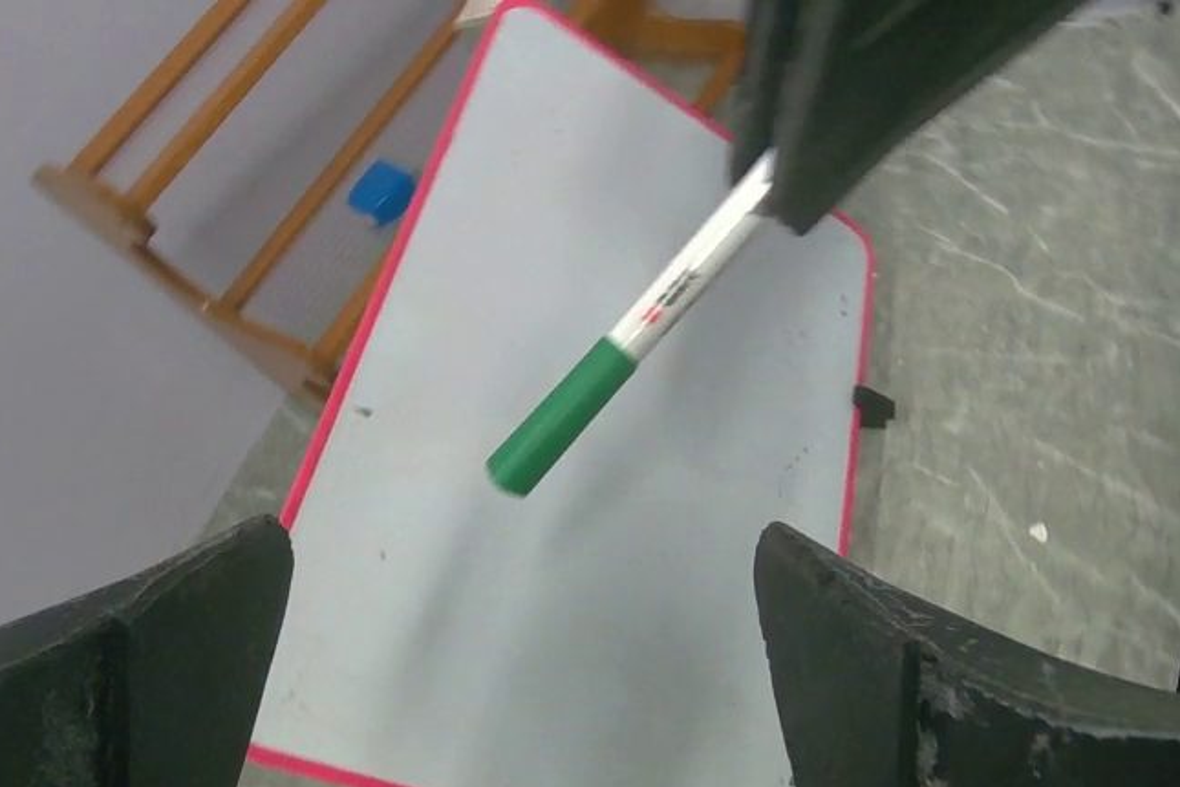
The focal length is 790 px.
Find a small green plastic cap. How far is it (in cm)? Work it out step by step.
Position in the image: (584, 392)
Edges: (500, 485), (621, 350)
Apparent span = sqrt((621 - 500)^2 + (485 - 350)^2) = 181 px
True span ≈ 4.0 cm
Distance from the camera = focal length * true span / apparent span = 790 * 4.0 / 181 = 17.5 cm
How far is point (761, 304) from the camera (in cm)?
47.7
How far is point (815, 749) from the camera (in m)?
0.11
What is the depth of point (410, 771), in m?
0.31
